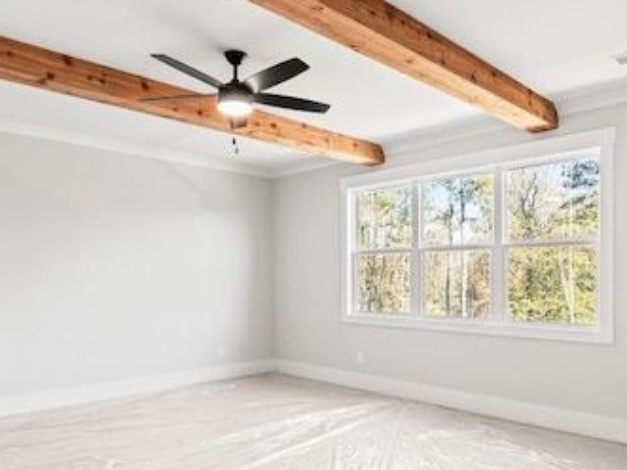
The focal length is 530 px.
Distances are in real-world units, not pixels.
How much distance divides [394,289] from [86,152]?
11.6 feet

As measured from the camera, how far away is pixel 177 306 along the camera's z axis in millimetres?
6074

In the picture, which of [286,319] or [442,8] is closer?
[442,8]

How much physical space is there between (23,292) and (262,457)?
2.92 m

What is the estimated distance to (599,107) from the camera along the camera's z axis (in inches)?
169

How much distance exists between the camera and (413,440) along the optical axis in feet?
12.9

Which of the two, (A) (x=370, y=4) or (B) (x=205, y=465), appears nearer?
(A) (x=370, y=4)

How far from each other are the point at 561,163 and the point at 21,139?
4.88 metres

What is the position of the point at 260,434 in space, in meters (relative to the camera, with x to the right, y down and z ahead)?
(-0.43, 1.61, 4.09)

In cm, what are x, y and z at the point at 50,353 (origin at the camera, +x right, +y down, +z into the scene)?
(-256, 116, 506)

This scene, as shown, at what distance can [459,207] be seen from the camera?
533 cm

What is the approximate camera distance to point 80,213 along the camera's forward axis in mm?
5405

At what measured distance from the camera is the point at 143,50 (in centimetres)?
350

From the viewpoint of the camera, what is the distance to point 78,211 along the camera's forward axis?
5.39m

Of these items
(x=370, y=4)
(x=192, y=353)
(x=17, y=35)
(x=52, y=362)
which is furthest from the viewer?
(x=192, y=353)

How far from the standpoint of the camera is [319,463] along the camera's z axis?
3.49 m

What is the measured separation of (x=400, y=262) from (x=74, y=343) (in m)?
3.49

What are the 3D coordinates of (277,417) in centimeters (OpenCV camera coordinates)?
(-32, 163, 457)

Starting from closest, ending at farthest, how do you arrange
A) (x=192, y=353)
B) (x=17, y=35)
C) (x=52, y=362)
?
(x=17, y=35)
(x=52, y=362)
(x=192, y=353)

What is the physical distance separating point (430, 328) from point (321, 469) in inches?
90.0

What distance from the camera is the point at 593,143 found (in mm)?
4286

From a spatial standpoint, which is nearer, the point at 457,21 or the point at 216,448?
the point at 457,21

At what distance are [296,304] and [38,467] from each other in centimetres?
375
